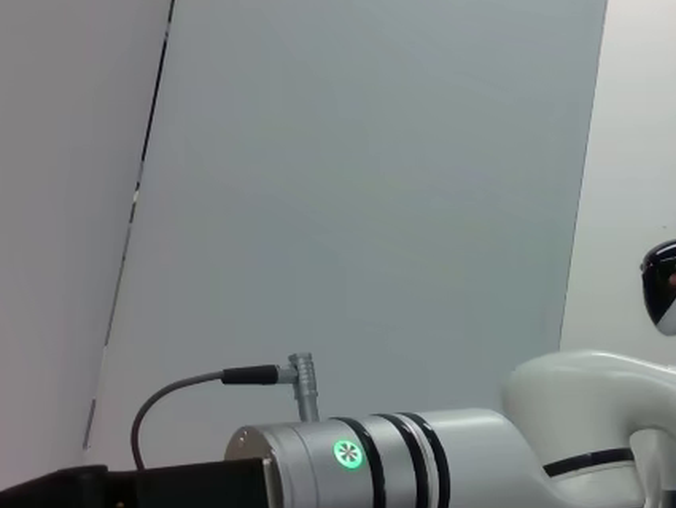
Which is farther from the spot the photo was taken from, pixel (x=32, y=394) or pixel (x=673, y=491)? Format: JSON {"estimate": "pixel (x=673, y=491)"}
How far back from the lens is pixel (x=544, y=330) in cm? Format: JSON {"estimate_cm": 81.3}
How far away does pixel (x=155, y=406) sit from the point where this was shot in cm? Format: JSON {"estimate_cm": 87.0}
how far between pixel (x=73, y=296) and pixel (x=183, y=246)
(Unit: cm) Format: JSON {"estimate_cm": 11.3}
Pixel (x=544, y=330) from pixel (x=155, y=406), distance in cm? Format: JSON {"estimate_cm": 34.9}
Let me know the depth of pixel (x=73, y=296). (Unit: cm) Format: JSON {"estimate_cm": 82.7}
